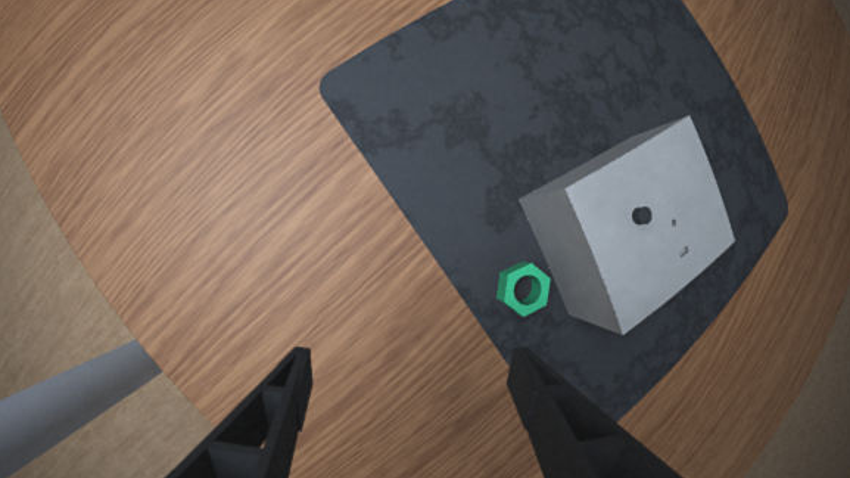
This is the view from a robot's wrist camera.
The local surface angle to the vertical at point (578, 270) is 0 degrees.
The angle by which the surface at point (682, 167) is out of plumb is 90 degrees.
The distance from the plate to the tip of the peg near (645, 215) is 7 millimetres.
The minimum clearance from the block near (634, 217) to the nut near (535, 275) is 9 millimetres.
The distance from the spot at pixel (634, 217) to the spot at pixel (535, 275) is 80 millimetres.
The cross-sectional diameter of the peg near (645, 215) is 10 millimetres.
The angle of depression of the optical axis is 82 degrees.
